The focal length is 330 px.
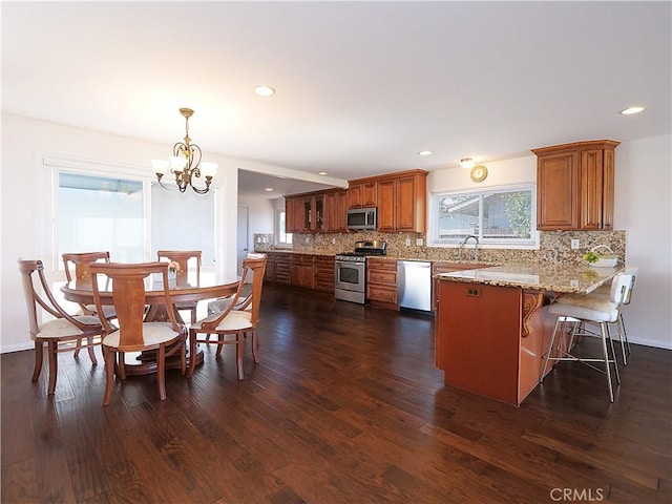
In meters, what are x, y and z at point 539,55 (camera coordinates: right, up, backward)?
(1.24, 1.21, -2.04)

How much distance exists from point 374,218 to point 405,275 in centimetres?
129

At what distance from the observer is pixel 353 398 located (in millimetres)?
2396

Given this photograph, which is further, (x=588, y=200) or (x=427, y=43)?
(x=588, y=200)

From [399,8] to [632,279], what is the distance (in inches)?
114

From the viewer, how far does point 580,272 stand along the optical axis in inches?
123

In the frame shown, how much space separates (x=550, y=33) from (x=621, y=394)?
8.39 ft

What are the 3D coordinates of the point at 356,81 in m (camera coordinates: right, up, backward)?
(0.15, 1.23, -2.40)

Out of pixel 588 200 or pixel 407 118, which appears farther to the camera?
pixel 588 200

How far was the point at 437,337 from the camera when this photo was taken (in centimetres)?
274

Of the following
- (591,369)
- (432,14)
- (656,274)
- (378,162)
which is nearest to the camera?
(432,14)

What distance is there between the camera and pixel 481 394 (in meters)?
2.48

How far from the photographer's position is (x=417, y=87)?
8.21 ft

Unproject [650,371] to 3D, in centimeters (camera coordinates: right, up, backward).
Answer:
(281, -106, -296)

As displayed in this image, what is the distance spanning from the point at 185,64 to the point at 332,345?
280 centimetres

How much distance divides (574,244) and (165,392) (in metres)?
4.68

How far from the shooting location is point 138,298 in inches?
87.9

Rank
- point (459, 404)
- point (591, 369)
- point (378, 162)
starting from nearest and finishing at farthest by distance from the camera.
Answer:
point (459, 404)
point (591, 369)
point (378, 162)

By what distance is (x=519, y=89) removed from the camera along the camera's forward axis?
2512 millimetres

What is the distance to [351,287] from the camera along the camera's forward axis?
19.9ft

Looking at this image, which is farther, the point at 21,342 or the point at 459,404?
the point at 21,342

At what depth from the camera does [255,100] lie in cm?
276

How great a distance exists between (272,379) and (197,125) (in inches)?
101
